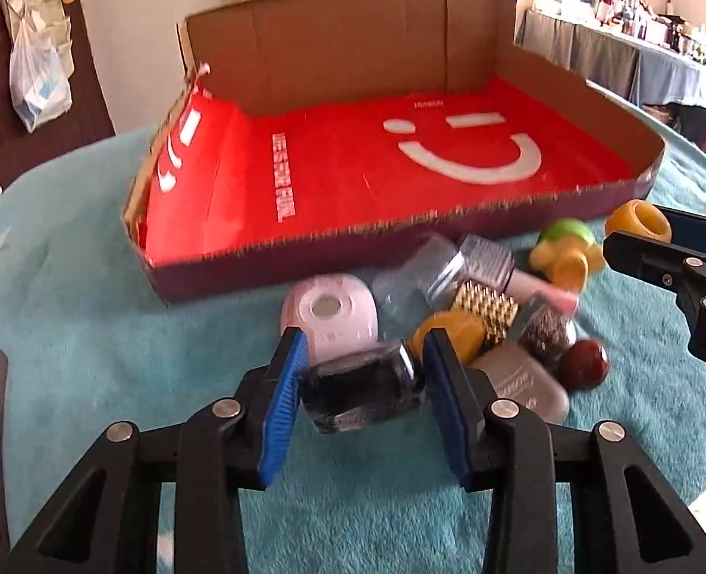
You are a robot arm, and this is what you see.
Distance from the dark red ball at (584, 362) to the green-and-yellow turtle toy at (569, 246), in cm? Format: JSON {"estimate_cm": 6.9}
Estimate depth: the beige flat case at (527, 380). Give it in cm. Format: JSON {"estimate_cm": 14.3}
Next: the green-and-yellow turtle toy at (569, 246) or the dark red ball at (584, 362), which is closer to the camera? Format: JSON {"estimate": "dark red ball"}
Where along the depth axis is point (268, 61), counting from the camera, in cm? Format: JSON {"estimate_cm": 32.7}
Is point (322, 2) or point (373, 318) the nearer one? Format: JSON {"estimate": "point (373, 318)"}
